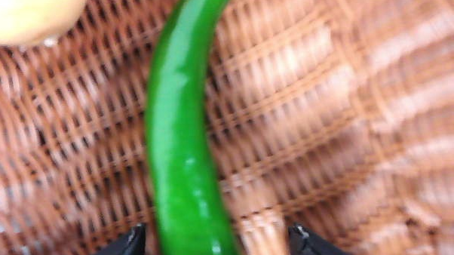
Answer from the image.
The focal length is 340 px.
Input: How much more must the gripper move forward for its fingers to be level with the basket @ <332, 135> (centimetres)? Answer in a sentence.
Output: Depth-wise, along the approach, the basket @ <332, 135> lies in front of the fingers by 2.2cm.
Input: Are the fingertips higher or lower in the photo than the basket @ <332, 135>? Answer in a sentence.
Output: The fingertips are lower in the photo.
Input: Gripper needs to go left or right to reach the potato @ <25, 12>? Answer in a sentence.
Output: The potato @ <25, 12> lies to the gripper's left.
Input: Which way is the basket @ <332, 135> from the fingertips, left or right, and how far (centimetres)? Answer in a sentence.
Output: Compared with the fingertips, the basket @ <332, 135> sits off to the side by 4.7cm right.
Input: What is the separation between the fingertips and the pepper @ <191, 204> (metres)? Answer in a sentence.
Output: Right now, the pepper @ <191, 204> is 0.025m from the gripper tips.
